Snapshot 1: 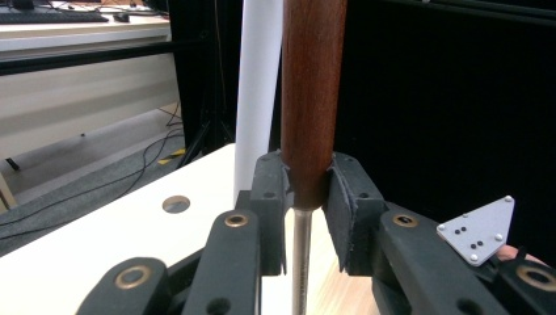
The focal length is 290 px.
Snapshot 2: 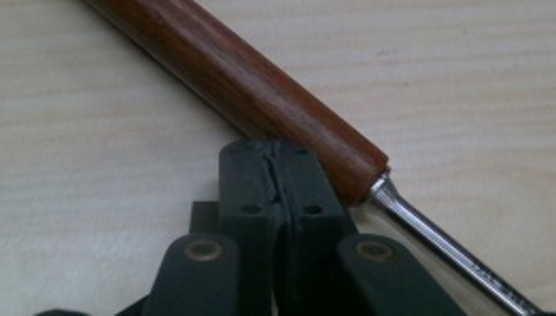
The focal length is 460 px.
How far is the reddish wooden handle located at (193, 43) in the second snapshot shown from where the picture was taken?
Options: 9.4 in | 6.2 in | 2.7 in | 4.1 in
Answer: 4.1 in
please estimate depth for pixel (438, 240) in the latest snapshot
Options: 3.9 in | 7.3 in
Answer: 3.9 in
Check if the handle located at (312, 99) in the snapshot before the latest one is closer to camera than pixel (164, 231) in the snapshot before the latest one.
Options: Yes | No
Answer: Yes
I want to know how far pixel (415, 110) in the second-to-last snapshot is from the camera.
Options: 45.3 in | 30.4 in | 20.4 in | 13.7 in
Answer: 45.3 in
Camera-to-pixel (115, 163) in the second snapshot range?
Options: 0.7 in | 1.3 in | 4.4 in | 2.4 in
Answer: 4.4 in
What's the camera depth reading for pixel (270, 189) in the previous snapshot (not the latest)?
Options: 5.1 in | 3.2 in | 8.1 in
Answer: 3.2 in
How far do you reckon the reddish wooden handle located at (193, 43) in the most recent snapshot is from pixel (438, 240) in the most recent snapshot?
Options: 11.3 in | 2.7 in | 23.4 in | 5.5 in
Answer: 2.7 in
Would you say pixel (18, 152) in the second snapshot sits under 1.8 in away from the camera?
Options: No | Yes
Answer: No
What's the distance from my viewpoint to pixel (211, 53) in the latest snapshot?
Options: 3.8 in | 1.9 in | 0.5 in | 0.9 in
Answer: 3.8 in
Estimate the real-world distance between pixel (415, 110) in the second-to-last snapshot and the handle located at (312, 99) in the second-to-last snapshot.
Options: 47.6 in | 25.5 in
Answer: 47.6 in
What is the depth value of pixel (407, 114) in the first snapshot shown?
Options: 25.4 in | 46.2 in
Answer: 46.2 in
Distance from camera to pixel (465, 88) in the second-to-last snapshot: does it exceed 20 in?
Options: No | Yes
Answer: Yes
